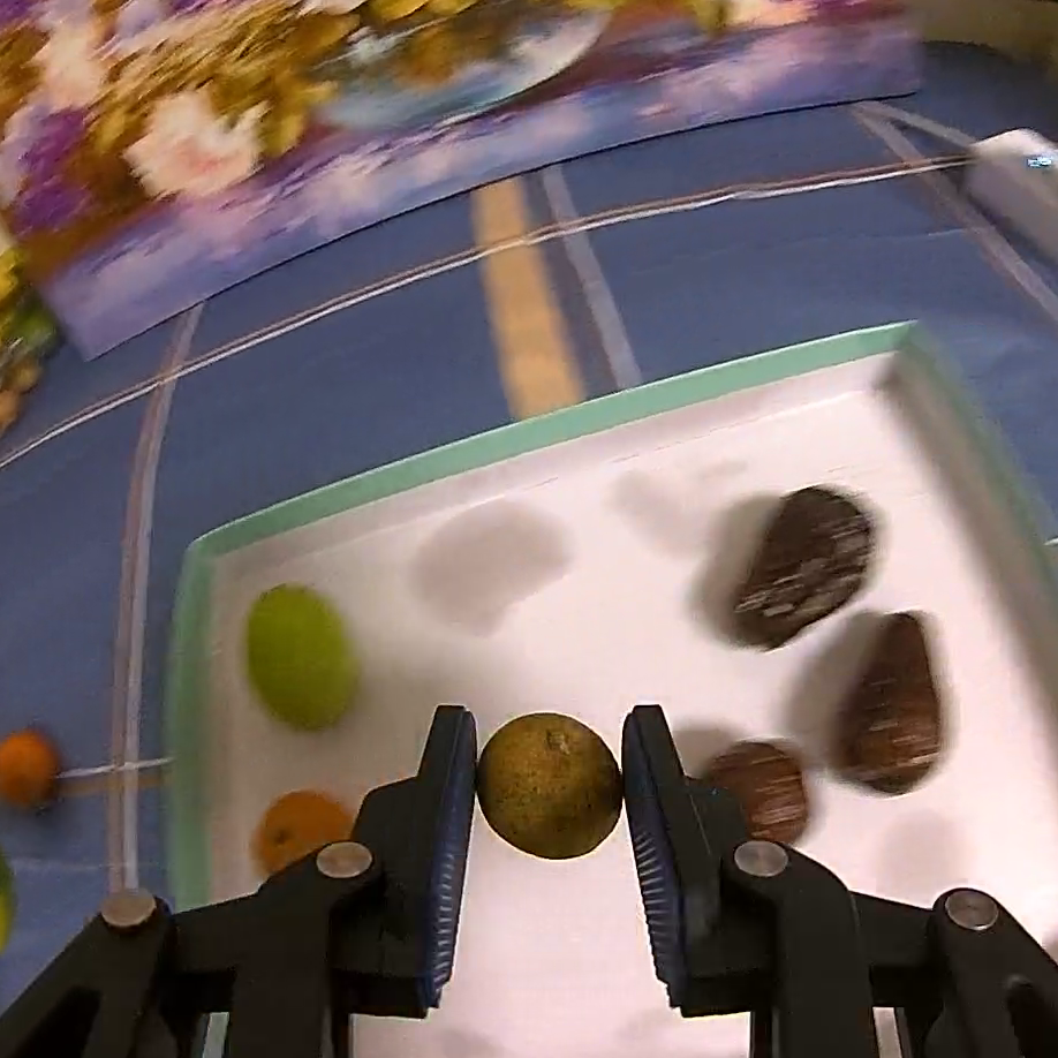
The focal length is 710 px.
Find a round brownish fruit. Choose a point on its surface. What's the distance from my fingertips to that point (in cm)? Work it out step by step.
Where the fingertips would meet: pixel (546, 739), depth ≈ 12.9 cm
Round brownish fruit: pixel (546, 780), depth ≈ 11.0 cm
Forward = object depth - fingertip depth = 11.0 - 12.9 = -1.9 cm
Right of the fingertips ≈ 0.0 cm
Down from the fingertips ≈ 0.2 cm
Straight-line distance = sqrt(forward^2 + right^2 + down^2) = sqrt((-1.9)^2 + 0.0^2 + 0.2^2) = 1.9 cm
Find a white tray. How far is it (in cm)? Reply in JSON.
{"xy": [553, 561], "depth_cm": 24.7}
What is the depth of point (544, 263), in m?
0.32
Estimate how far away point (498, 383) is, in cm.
28.7
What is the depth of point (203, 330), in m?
0.38
